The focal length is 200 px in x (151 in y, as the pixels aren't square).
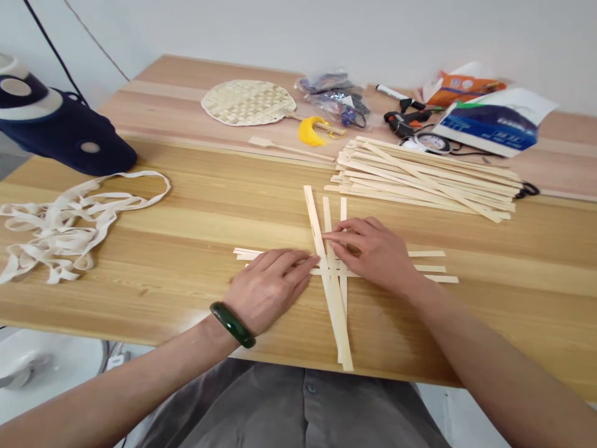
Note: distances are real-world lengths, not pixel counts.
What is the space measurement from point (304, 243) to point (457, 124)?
1.474 feet

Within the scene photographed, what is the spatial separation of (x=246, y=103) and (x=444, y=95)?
458 millimetres

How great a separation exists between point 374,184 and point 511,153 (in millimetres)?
332

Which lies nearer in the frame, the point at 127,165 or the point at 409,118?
the point at 127,165

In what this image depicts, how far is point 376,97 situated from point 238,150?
1.354 feet

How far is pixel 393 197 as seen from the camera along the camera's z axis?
338 millimetres

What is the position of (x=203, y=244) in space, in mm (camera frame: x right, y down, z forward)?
(-137, 41, 292)

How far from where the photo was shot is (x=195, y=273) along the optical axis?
27.4 centimetres

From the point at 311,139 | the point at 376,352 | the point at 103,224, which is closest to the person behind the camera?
the point at 376,352

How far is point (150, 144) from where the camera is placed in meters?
0.386

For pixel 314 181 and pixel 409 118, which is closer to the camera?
pixel 314 181

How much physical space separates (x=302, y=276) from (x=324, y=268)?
0.056m

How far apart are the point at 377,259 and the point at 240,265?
18.2 centimetres

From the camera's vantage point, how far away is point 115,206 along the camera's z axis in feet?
1.023

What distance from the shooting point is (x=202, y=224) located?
12.20 inches

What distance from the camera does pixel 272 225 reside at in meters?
0.312

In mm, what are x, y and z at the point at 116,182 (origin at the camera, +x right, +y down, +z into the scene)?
(-299, -91, 341)

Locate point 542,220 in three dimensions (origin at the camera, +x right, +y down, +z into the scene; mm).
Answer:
(456, -10, 345)

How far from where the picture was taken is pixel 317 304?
0.253m

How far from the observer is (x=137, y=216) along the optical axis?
1.035 ft

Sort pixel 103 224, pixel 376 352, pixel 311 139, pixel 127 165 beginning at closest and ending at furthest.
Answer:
pixel 376 352 → pixel 103 224 → pixel 127 165 → pixel 311 139

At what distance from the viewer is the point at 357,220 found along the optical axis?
0.266 m

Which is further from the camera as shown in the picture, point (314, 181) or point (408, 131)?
point (408, 131)
